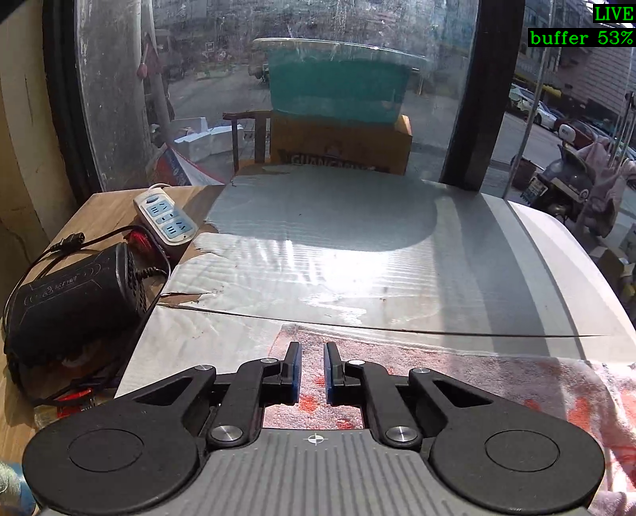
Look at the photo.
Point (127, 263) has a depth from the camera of 25cm.
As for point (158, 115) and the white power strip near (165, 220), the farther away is point (158, 115).
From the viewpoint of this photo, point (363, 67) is 40cm away.
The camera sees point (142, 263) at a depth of 31cm.
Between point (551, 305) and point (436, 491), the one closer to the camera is point (436, 491).
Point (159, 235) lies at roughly 34cm from the camera.
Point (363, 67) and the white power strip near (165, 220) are 39cm apart.
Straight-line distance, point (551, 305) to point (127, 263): 48cm.
